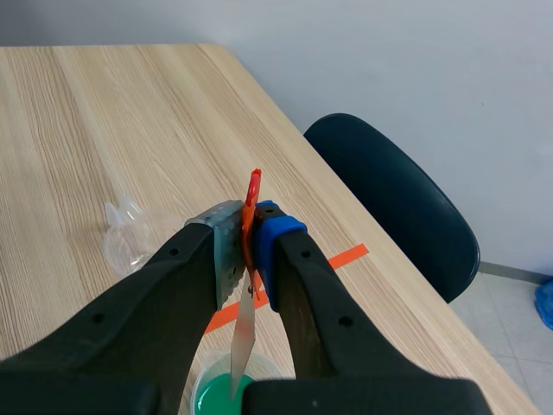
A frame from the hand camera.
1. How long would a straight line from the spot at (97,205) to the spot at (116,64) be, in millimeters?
373 mm
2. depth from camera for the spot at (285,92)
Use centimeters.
95.2 cm
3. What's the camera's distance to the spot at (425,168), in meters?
1.148 m
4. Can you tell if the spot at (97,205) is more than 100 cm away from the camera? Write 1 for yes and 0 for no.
0
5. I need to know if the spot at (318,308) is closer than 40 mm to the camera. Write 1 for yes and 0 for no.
0
